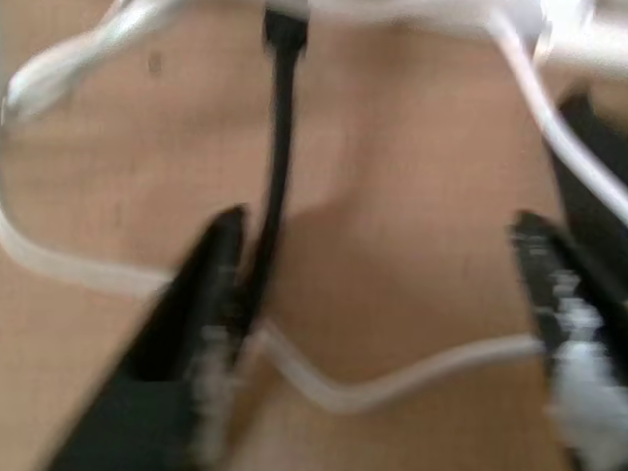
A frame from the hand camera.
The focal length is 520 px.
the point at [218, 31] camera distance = 6.8 inches.
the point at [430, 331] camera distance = 5.6 inches.
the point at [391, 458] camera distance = 5.2 inches.
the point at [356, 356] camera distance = 5.5 inches.
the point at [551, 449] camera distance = 5.3 inches.
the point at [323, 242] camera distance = 5.9 inches.
